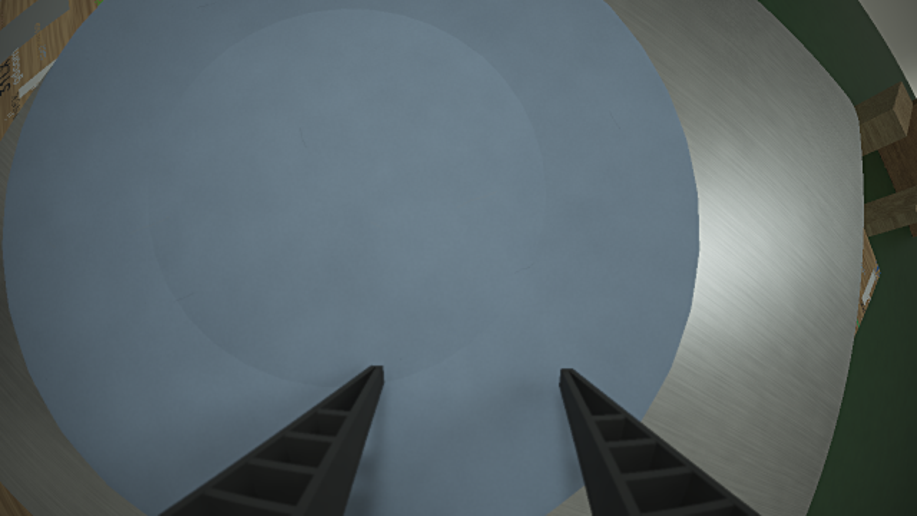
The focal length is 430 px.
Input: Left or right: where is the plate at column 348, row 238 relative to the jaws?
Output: Left
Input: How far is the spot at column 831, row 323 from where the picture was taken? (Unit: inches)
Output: 6.8 in
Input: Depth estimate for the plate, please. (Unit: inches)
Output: 4.9 in
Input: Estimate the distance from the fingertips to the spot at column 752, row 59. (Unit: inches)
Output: 9.5 in
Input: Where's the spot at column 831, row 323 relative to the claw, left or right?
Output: Right
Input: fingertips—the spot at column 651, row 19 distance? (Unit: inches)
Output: 7.5 in
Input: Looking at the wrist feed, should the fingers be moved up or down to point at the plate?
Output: Up
